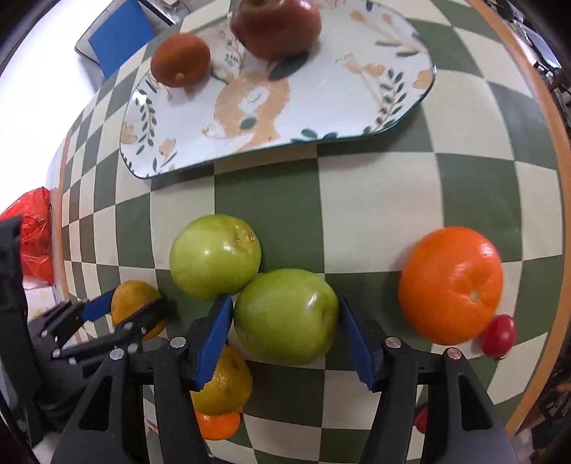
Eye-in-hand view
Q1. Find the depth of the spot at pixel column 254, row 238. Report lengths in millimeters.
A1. 129mm.

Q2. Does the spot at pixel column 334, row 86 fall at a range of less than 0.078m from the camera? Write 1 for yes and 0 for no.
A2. 0

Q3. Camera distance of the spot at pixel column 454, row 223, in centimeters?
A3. 10.9cm.

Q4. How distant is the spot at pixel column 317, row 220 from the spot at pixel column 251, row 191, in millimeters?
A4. 50mm.

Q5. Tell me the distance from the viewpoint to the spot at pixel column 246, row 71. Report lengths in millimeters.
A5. 136mm.

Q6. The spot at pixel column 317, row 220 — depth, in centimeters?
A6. 13.7cm.

